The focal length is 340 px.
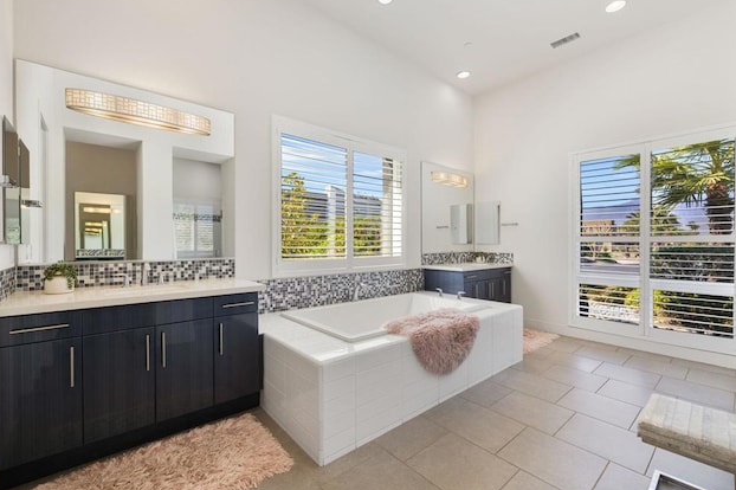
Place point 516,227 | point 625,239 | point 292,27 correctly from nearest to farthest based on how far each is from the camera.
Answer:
point 292,27 < point 625,239 < point 516,227

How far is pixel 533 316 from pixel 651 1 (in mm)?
3798

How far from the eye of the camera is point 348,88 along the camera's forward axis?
3748 mm

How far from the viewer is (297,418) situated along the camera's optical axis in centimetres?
210

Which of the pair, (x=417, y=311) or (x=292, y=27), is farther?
(x=417, y=311)

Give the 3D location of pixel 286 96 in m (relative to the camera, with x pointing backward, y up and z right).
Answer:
(-3.26, 1.43, -0.78)

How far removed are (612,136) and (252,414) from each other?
4870 millimetres

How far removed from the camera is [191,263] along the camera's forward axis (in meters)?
2.72

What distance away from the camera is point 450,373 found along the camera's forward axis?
2.69 meters

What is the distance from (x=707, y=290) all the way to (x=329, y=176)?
13.3 ft

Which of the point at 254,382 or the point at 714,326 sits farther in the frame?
the point at 714,326

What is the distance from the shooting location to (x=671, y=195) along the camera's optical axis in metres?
3.64

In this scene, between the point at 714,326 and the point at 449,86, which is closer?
the point at 714,326

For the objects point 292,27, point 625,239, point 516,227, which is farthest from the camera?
point 516,227

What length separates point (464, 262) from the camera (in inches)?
208

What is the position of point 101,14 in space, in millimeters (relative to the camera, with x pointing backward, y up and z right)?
(-2349, 1598, -1851)

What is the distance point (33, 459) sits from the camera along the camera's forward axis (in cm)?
171

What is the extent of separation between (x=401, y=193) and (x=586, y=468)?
3180 mm

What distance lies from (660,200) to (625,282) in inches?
38.8

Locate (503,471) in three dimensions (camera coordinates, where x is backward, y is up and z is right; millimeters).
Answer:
(-1837, -1229, 736)

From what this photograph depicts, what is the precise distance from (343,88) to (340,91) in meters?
0.07

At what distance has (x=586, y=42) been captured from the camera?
405cm

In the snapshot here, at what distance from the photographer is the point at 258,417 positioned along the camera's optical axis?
94.3 inches
